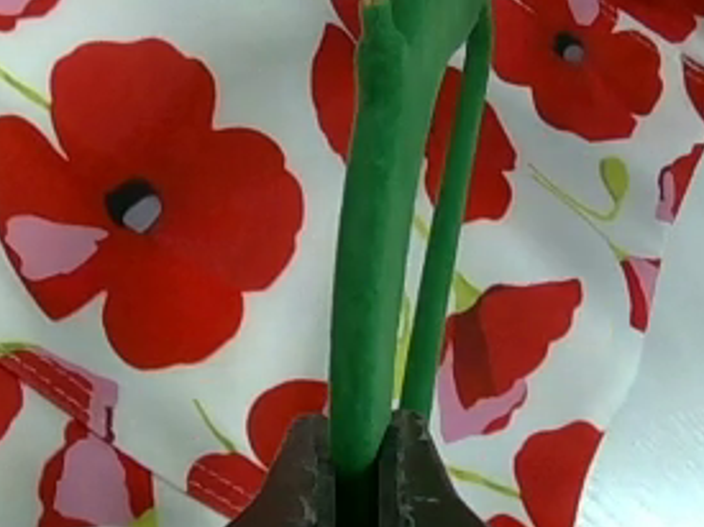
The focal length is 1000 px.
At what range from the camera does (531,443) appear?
0.755 feet

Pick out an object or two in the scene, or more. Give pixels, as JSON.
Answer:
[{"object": "green hanger", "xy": [377, 193]}]

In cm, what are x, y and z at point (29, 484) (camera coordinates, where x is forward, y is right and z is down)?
(15.8, -5.1, 3.5)

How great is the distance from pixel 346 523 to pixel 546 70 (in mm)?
207

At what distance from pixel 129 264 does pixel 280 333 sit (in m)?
0.034

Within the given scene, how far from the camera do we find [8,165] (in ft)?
0.569

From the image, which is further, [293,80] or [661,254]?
[661,254]

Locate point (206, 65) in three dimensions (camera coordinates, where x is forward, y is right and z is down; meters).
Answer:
(0.210, -0.030, -0.041)

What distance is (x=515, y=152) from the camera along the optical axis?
264mm

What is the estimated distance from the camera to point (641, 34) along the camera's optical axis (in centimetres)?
31.1

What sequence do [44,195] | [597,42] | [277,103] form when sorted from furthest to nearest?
[597,42] > [277,103] > [44,195]

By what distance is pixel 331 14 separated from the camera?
0.785ft

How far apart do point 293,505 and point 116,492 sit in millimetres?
71

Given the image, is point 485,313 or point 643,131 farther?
point 643,131

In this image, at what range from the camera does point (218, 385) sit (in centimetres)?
18.6

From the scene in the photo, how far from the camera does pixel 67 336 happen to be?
0.170 meters

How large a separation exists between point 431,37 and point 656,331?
172mm

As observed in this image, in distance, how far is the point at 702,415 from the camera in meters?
0.290
